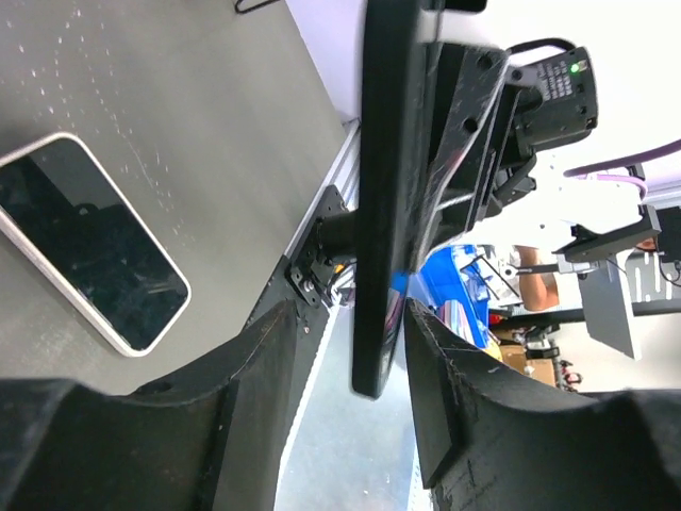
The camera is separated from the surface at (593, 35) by 587 mm.
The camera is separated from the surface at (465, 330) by 880 mm.
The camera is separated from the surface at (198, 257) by 373 mm.
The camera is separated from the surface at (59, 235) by 257 mm.
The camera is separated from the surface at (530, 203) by 424 mm.
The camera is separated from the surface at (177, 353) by 335 mm.
